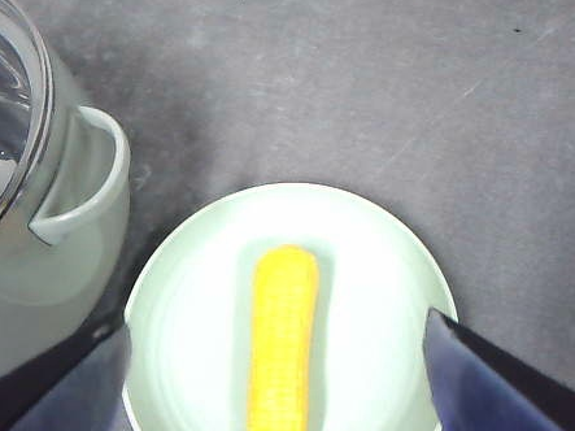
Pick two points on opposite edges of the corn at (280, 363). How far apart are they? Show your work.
Actual size ≈ 3.2 cm
Opposite edges: (251, 362), (308, 365)
Size in pixels = sqrt((308 - 251)^2 + (365 - 362)^2) = 57 px
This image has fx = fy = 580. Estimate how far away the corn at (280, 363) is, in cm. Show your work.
Depth = focal length * actual size / size in pixels = 580 * 3.2 / 57 = 32.6 cm
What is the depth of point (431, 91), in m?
0.444
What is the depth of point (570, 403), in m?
0.090
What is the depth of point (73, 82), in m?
0.333
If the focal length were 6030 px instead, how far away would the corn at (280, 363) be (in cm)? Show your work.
Depth = focal length * actual size / size in pixels = 6030 * 3.2 / 57 = 338.5 cm
